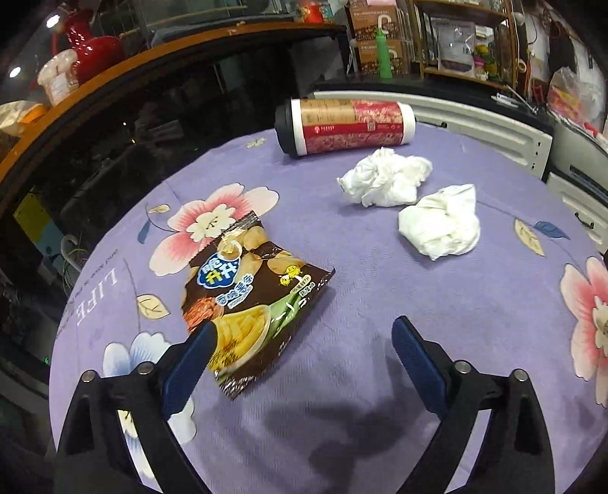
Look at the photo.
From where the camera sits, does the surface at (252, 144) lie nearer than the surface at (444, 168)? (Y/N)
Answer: N
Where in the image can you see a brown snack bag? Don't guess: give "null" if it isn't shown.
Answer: (247, 296)
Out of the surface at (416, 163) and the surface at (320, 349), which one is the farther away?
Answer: the surface at (416, 163)
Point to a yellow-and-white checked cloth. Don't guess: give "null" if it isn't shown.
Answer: null
